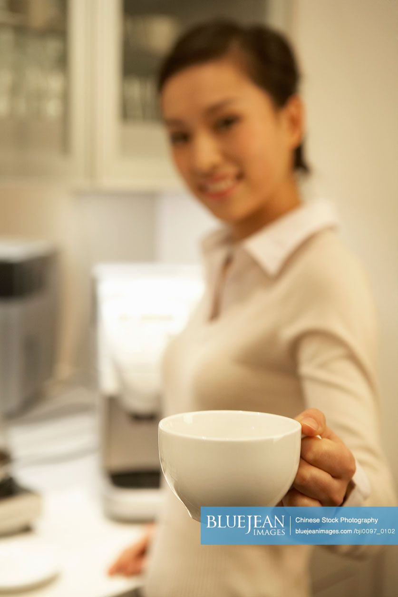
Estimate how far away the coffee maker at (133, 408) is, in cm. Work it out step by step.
Endpoints: (148, 262), (148, 521)
True size ≈ 30.5 cm
Apparent size = 521 − 262 = 259 px
Focal length ≈ 660 px
Distance = focal length × true size / apparent size = 660 × 30.5 / 259 = 77.7 cm
